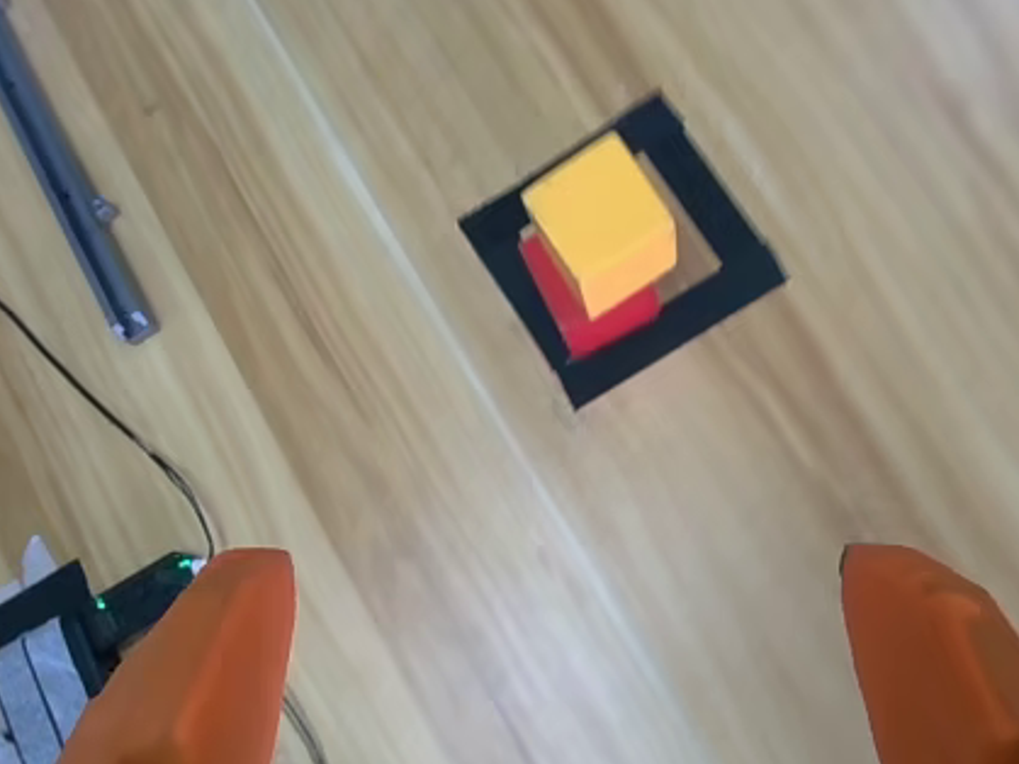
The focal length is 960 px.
<question>Would the yellow cube at (594,208) go between two walls 4 inches apart? Yes or no?</question>
<answer>Yes.</answer>
<question>How far apart are the square at (745,273) and the yellow cube at (594,208) in real space, point to point in inches?</question>
<answer>Approx. 3.8 inches.</answer>
<question>what is distance of the square at (745,273) to the camera
Report lengths in inches.</question>
<answer>Approx. 15.5 inches.</answer>
